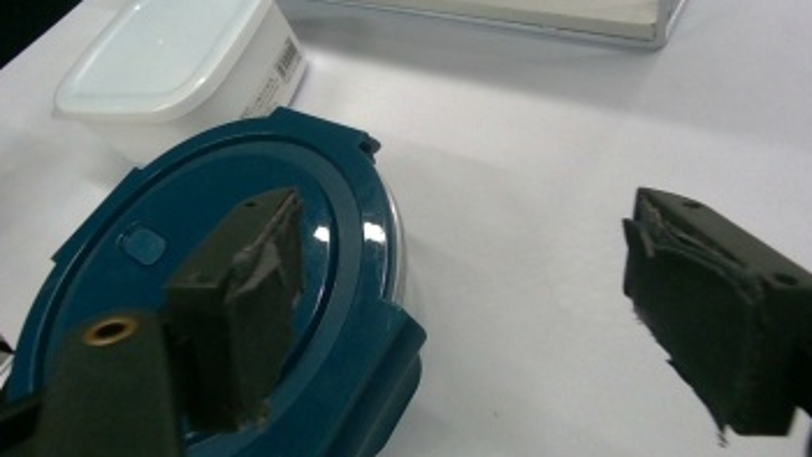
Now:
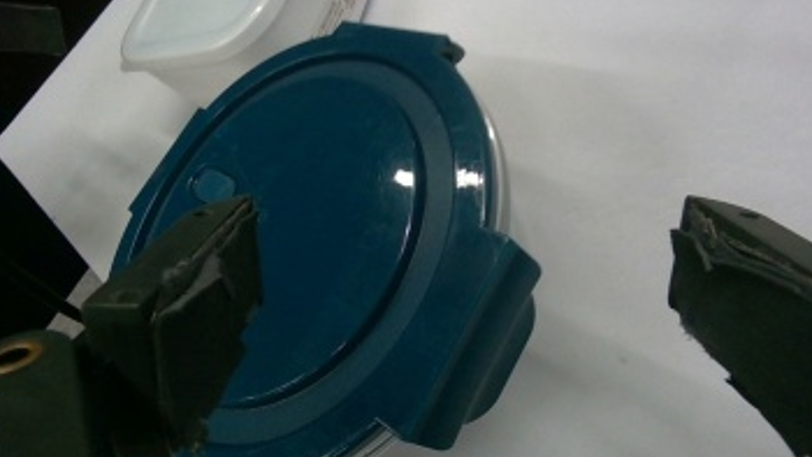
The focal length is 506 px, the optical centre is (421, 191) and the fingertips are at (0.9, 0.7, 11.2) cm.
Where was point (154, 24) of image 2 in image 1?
[93, 78]
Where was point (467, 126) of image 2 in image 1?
[376, 212]
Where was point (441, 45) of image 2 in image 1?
[362, 139]
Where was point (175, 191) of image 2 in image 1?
[103, 245]
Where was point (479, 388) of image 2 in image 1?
[367, 435]
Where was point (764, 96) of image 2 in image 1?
[615, 200]
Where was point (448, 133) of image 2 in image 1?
[360, 216]
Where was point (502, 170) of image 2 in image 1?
[401, 251]
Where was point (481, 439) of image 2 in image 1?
out of view
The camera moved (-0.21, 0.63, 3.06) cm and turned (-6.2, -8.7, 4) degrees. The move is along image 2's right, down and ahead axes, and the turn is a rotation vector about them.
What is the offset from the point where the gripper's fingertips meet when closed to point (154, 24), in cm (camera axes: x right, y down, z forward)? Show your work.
In image 1: (93, 78)
Lens distortion: small
Corrected for the turn = (93, 78) rotated by (6.2, 8.7, -4) degrees = (178, 50)
Shift in y = 50 − 24 = 26 px
Pixels from centre = 50 − 191 = -141 px
Depth = (focal length × move down − pixels from centre × move ahead) ÷ shift = (506 × 0.63 − (-141) × 3.06) ÷ 26 = (318.78 − (-431.46)) ÷ 26 = 750.24 ÷ 26 = 28.9 cm
Right of the camera = (x − centre x) × depth ÷ focal length = (154 − 421) × 28.9 ÷ 506 = -15.2 cm
Down from the camera = (y − centre y) × depth ÷ focal length = (24 − 191) × 28.9 ÷ 506 = -9.5 cm
From the fingertips = (right, down, depth) − fingertips = (-15.2, -9.5, 28.9) − (0.9, 0.7, 11.2) = (-16.1, -10.2, 17.7) cm
Would the fingertips close on that exact spot? no
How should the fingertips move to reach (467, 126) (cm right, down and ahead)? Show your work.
In image 1: (376, 212)
Lens distortion: small
Corrected for the turn = (376, 212) rotated by (6.2, 8.7, -4) degrees = (453, 158)
Shift in y = 158 − 126 = 32 px
Pixels from centre = 158 − 191 = -33 px
Depth = (focal length × move down − pixels from centre × move ahead) ÷ shift = (506 × 0.63 − (-33) × 3.06) ÷ 32 = (318.78 − (-100.98)) ÷ 32 = 419.76 ÷ 32 = 13.1 cm
Right of the camera = (x − centre x) × depth ÷ focal length = (467 − 421) × 13.1 ÷ 506 = 1.2 cm
Down from the camera = (y − centre y) × depth ÷ focal length = (126 − 191) × 13.1 ÷ 506 = -1.7 cm
From the fingertips = (right, down, depth) − fingertips = (1.2, -1.7, 13.1) − (0.9, 0.7, 11.2) = (0.3, -2.4, 1.9) cm
Would the fingertips close on that exact spot? no
